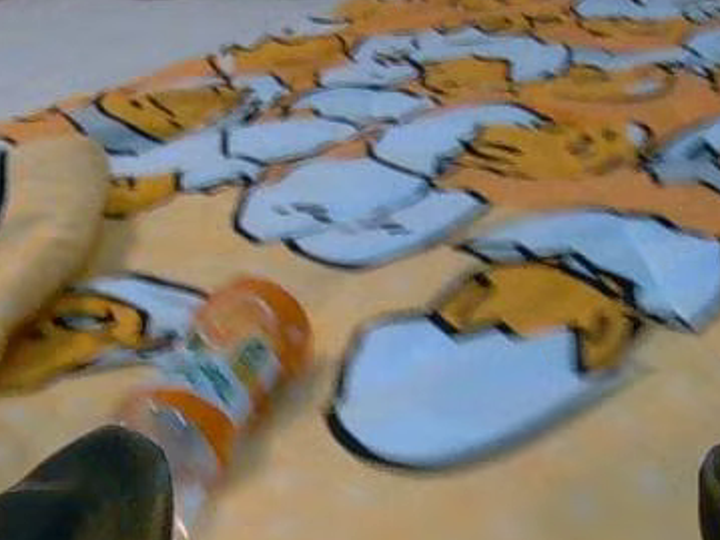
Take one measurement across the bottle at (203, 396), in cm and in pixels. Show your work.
True span ≈ 5.1 cm
Edge pixels: (154, 363), (250, 428)
Span in pixels = √((250 − 154)² + (428 − 363)²) = 116 px
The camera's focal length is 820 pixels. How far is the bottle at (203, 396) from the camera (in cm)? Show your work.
Distance = focal length × true span ÷ span in pixels = 820 × 5.1 ÷ 116 = 36.1 cm
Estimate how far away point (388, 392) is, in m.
0.36
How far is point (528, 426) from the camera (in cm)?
33.2
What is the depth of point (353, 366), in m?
0.38
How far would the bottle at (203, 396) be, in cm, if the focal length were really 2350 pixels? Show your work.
Distance = focal length × true span ÷ span in pixels = 2350 × 5.1 ÷ 116 = 103.3 cm
